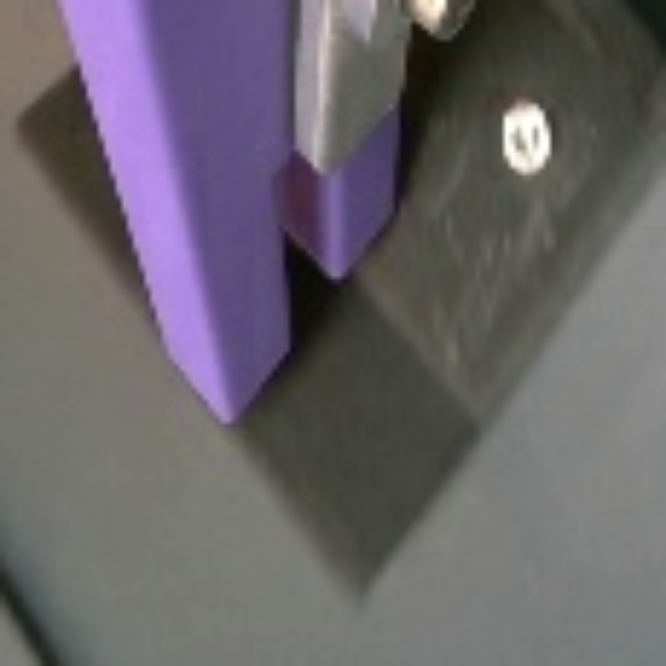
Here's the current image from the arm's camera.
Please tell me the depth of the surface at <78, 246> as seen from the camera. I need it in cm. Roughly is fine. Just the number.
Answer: 26
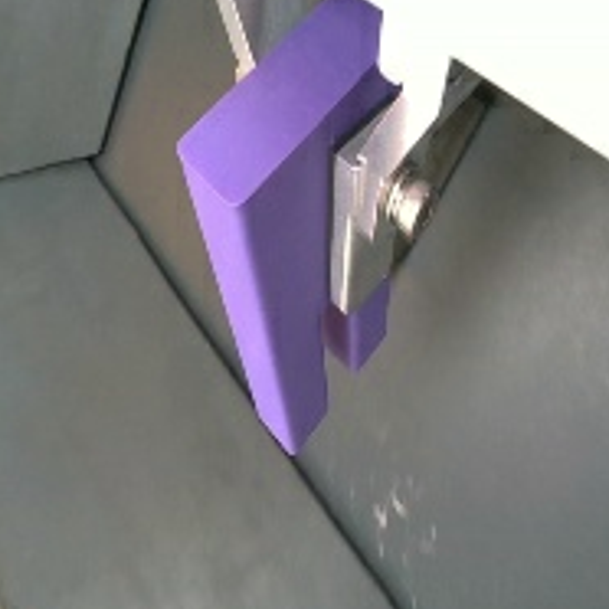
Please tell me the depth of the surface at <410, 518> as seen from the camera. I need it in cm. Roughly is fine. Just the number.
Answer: 33
